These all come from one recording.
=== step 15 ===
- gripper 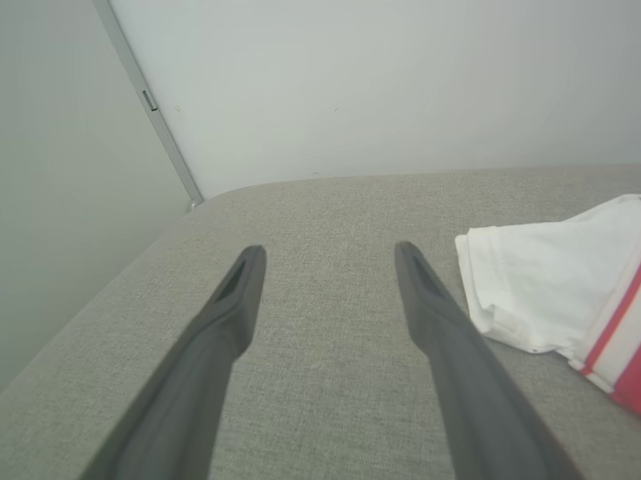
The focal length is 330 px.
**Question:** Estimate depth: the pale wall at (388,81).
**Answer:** 0.481 m.

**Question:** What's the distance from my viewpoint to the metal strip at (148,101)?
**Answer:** 0.605 m.

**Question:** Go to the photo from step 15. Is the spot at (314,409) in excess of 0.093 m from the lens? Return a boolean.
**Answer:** True

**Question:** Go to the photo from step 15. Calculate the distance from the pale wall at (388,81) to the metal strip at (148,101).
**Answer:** 0.434 m.

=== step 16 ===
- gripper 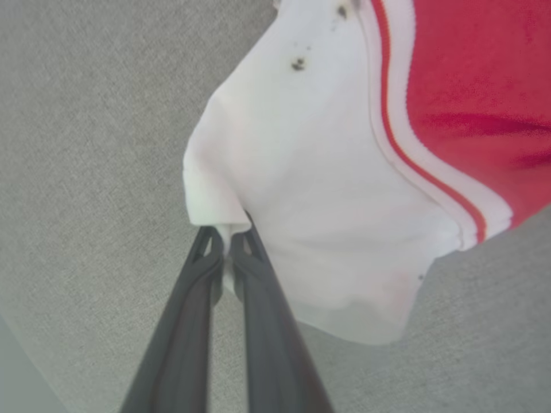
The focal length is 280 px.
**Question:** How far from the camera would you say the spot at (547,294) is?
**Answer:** 0.150 m.

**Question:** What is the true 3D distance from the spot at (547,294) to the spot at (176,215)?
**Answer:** 0.201 m.

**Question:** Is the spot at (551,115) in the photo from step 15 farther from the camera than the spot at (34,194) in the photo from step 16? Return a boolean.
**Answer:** True

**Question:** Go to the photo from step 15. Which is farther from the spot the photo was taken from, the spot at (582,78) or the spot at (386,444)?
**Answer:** The spot at (582,78).

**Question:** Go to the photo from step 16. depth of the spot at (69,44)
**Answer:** 0.165 m.

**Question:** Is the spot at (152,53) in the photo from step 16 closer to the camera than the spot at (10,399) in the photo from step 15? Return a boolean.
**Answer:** True

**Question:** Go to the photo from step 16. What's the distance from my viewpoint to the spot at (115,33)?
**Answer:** 0.158 m.

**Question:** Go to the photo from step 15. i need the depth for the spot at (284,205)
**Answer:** 0.384 m.

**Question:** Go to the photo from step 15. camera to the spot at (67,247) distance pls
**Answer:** 0.489 m.

